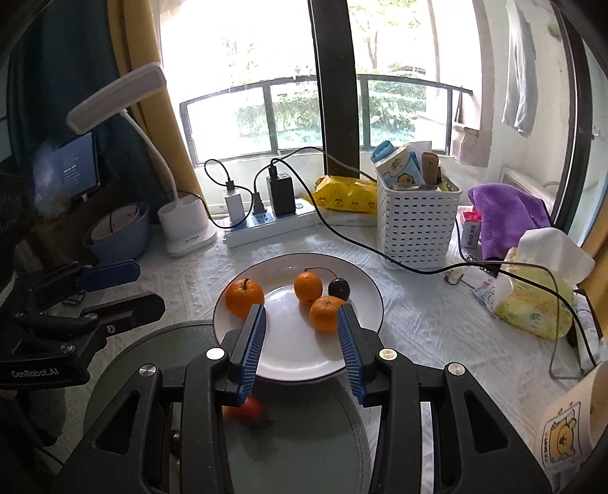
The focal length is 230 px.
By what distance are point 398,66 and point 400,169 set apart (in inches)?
74.33

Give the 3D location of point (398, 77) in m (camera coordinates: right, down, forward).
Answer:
(0.783, -1.370, 1.385)

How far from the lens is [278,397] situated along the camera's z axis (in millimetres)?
181

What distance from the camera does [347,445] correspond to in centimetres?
13.7

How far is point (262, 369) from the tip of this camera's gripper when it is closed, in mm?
102

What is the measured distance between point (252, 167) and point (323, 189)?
160.0 centimetres

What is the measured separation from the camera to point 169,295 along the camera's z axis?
0.306m

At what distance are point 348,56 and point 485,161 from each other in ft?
6.446

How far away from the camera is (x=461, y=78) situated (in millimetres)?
1245

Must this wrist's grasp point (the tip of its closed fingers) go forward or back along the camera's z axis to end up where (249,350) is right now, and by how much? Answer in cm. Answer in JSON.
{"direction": "back", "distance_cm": 4.5}

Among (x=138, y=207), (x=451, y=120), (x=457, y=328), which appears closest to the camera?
(x=457, y=328)

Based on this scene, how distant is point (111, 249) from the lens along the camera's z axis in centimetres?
32.0

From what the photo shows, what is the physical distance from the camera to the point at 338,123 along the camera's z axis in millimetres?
407

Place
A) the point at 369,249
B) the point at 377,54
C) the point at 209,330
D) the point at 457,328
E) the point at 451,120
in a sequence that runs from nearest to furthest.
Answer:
the point at 457,328 → the point at 209,330 → the point at 369,249 → the point at 377,54 → the point at 451,120

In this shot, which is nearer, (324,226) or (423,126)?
(324,226)

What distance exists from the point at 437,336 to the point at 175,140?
1.650ft

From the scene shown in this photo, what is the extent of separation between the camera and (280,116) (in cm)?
166.2

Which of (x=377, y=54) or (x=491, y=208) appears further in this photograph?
(x=377, y=54)

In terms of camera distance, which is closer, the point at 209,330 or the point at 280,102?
the point at 209,330

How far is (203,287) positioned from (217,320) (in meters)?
0.109

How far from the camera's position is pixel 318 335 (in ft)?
0.746

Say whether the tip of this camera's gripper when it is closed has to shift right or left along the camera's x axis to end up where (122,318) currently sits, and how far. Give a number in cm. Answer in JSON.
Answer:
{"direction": "left", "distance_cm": 9.7}

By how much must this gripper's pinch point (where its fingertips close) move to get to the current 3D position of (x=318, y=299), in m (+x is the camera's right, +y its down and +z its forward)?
(0.017, 0.015, 0.106)

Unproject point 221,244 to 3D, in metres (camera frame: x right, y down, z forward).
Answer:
(-0.143, -0.006, 0.404)

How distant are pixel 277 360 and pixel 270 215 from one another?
270mm

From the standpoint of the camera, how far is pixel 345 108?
390 mm

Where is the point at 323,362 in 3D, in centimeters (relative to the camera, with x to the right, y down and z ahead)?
(2.1, 10.7, 20.0)
